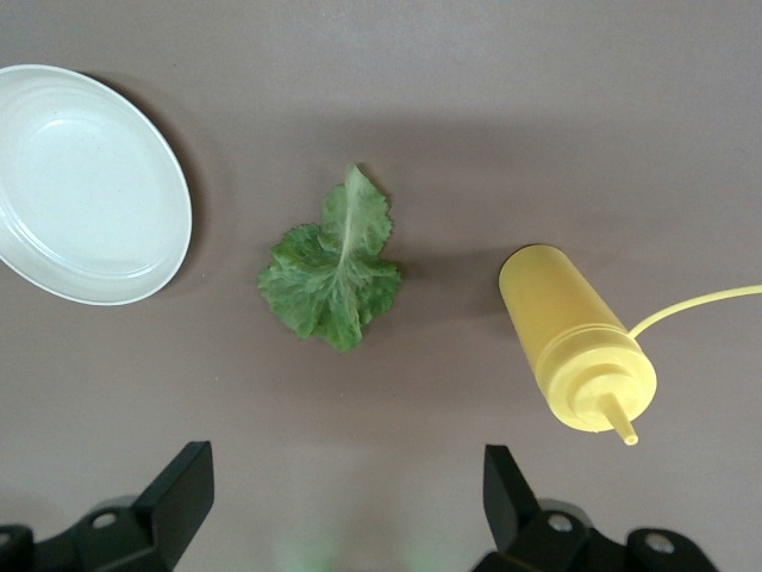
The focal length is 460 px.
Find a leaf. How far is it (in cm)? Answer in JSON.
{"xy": [326, 283], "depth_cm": 40.8}
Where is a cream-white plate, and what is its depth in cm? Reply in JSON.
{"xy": [97, 221], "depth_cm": 40.5}
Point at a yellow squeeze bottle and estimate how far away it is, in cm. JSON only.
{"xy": [591, 368], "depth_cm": 25.7}
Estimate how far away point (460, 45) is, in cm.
33.7
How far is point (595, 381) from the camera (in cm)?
25.4
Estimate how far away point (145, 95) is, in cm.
36.3
